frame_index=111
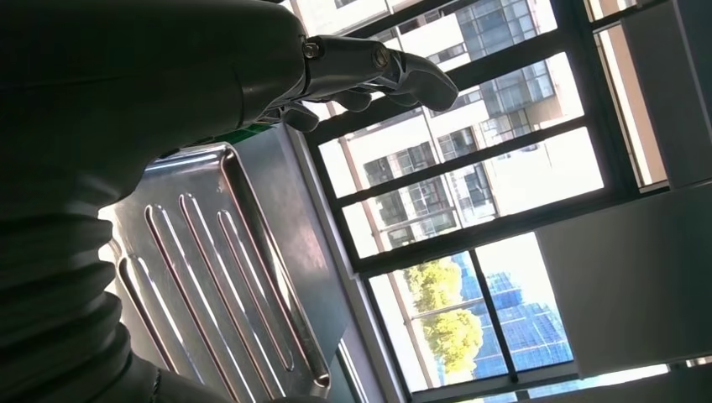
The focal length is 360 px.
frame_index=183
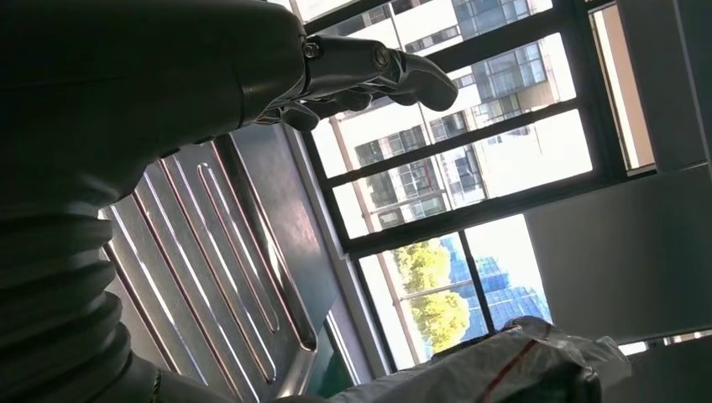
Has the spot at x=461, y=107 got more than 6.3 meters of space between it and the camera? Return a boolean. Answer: False
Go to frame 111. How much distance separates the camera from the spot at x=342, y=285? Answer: Approx. 3.26 meters
